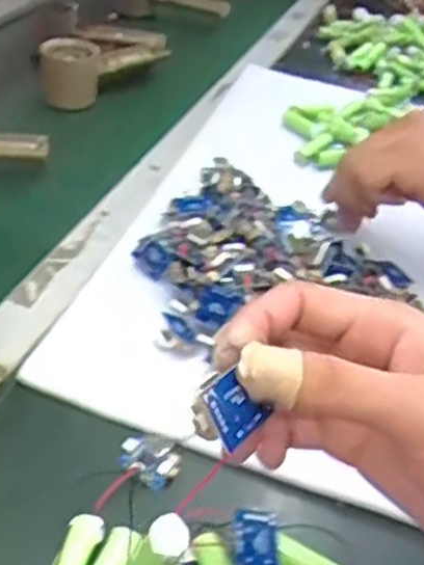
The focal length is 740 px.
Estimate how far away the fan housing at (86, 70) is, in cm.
78.8
